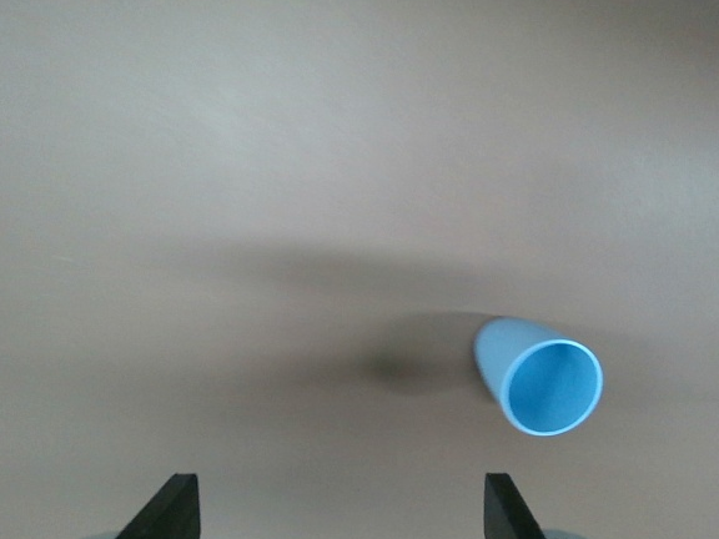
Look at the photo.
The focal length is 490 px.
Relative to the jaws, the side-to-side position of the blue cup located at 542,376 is one hundred sixty millimetres right.
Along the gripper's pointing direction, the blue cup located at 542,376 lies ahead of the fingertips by two hundred sixty-five millimetres.
